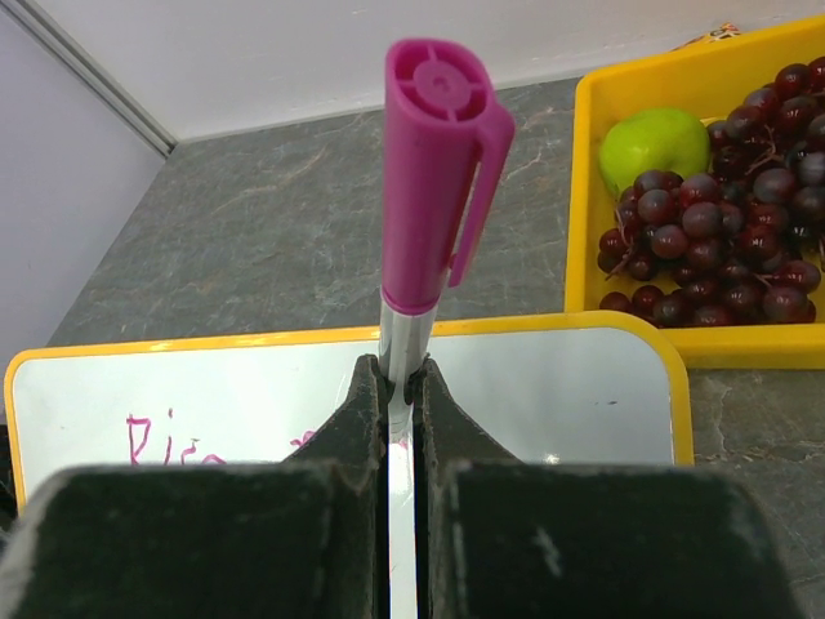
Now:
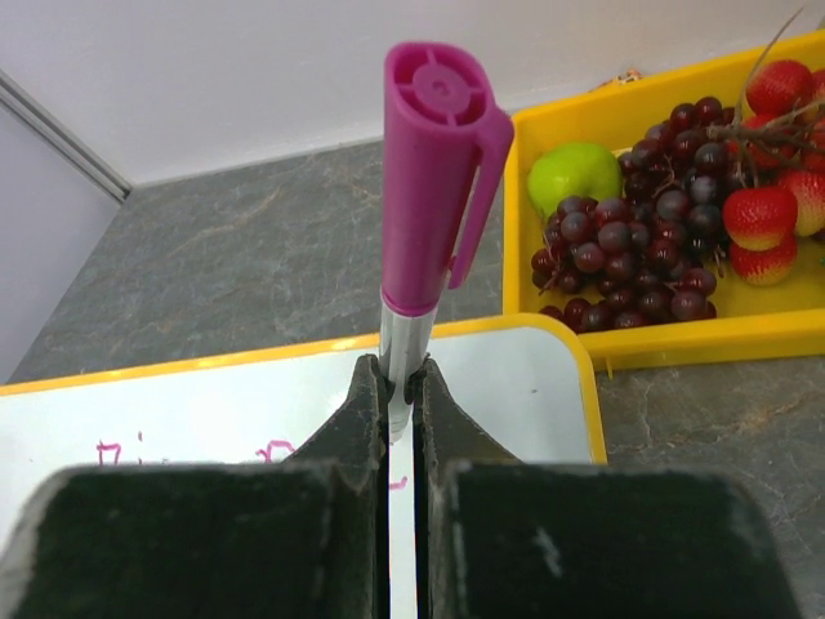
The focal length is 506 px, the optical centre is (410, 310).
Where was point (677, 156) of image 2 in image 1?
[782, 127]
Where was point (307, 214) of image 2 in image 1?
[353, 177]
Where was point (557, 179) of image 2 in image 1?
[634, 150]
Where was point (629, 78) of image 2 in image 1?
[724, 34]
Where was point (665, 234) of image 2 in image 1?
[763, 219]
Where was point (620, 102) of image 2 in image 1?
[715, 62]
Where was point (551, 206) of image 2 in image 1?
[626, 181]
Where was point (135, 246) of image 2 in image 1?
[178, 203]
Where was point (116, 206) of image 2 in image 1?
[161, 161]
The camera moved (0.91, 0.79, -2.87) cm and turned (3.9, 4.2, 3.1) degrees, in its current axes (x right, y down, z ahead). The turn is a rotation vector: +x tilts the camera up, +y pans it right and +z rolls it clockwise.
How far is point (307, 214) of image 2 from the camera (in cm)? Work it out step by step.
In image 1: (353, 177)
Lens distortion: small
With the camera's turn undone = (353, 177) rotated by (-3.9, -4.2, -3.1) degrees = (310, 216)
Shift in x = 310 − 307 = 3 px, too small to triangulate
Estimated depth ≈ 59.7 cm
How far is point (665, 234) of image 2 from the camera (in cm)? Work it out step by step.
In image 1: (763, 219)
Lens distortion: small
With the camera's turn undone = (763, 219) rotated by (-3.9, -4.2, -3.1) degrees = (703, 241)
Shift in x = 703 − 665 = 38 px
Pixels from centre = 703 − 410 = 293 px
Depth = (focal length × move right − pixels from centre × move ahead) / shift = (506 × 0.91 − 293 × (-2.87)) / 38 = (460.46 − (-840.91)) / 38 = 1301.37 / 38 = 34.2 cm
